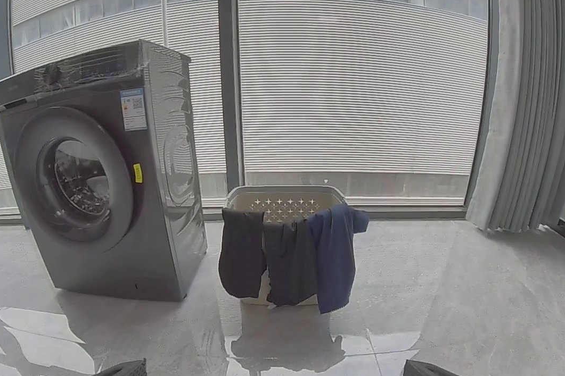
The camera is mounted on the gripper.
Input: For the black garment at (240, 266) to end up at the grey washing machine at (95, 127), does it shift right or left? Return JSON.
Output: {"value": "left"}
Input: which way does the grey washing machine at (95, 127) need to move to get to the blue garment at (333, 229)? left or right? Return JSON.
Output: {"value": "right"}
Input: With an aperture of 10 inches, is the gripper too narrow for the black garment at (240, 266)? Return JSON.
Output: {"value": false}
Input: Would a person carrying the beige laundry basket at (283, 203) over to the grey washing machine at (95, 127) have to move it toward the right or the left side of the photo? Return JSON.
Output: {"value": "left"}
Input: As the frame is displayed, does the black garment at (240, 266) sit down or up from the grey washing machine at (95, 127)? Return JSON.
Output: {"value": "down"}
